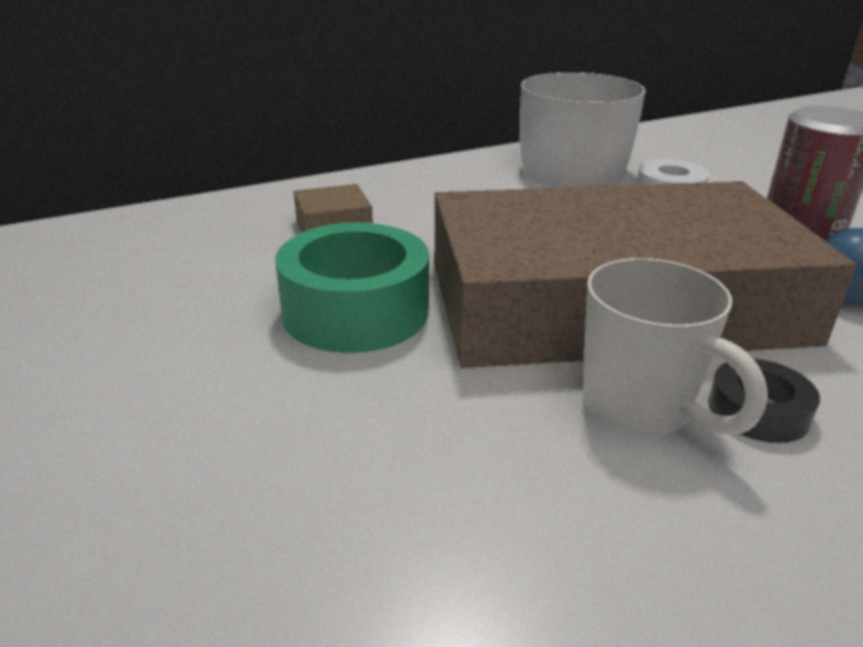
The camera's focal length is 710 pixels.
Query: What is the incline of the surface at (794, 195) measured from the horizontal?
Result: 90°
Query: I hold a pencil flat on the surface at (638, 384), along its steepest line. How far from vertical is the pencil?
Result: 5°
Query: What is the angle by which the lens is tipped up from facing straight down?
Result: 58°
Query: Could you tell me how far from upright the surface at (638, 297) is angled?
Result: 4°
